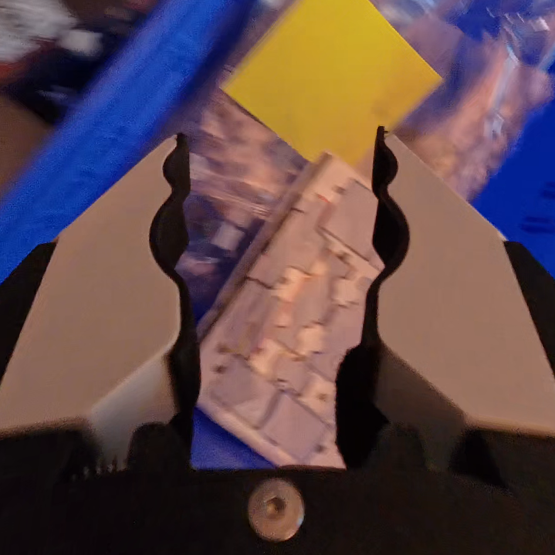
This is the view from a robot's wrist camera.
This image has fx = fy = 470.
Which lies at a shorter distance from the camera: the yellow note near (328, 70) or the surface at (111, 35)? Should be the surface at (111, 35).
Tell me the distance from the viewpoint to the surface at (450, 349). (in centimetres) About 7.4 cm from the camera.
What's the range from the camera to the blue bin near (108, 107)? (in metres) Approximately 0.169 m.
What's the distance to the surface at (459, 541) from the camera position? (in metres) About 0.054 m from the camera.
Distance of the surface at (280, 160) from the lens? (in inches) About 9.1 in from the camera.
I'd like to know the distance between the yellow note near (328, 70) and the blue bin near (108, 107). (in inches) roughly 4.3 in
